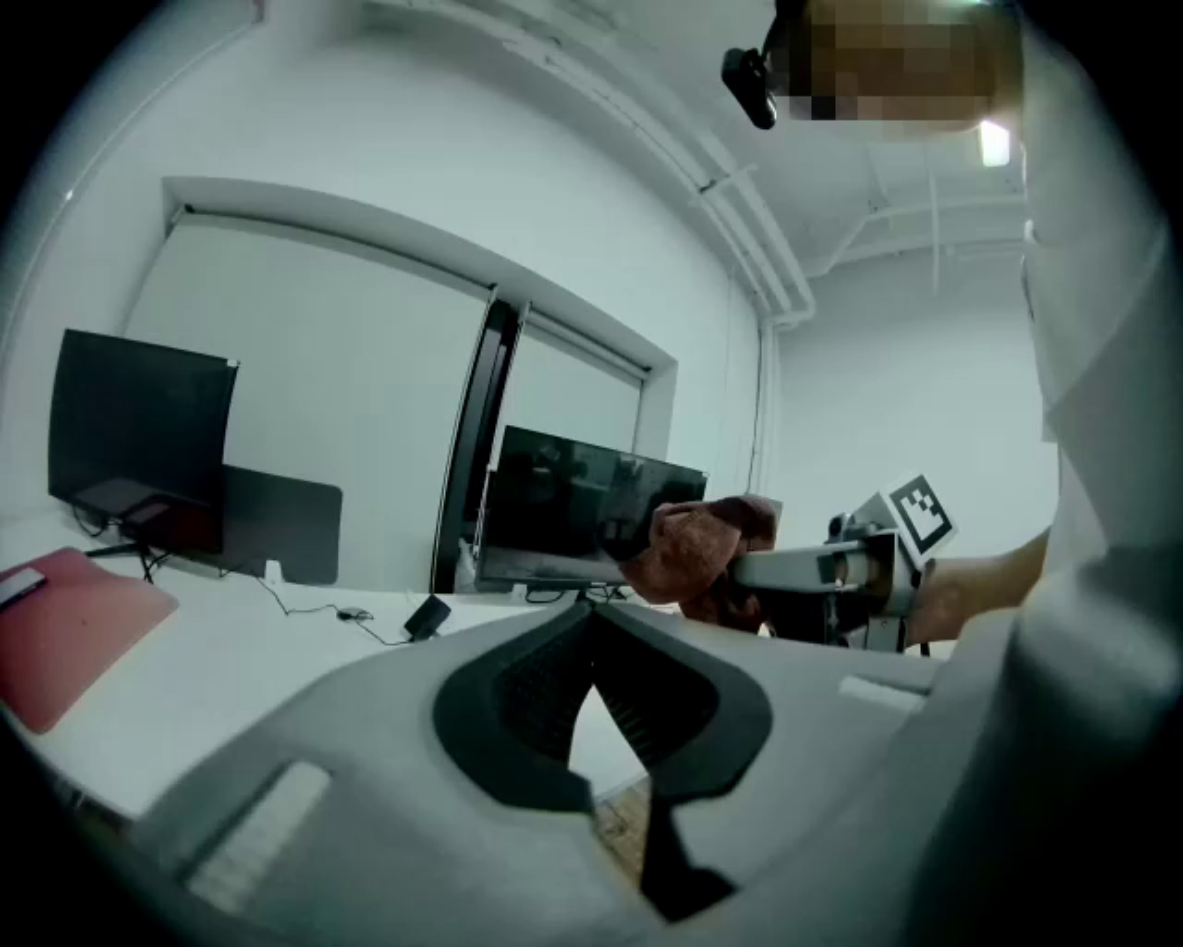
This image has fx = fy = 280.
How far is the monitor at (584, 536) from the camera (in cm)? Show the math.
Real size ≈ 37.0 cm
Opposite edges: (573, 588), (605, 449)
Apparent size = √((605 - 573)² + (588 - 449)²) = 143 px
Depth = focal length × real size / apparent size = 280 × 37.0 / 143 = 72.4 cm
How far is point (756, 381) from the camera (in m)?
1.998
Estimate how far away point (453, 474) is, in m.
0.918
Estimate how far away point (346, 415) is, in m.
0.646
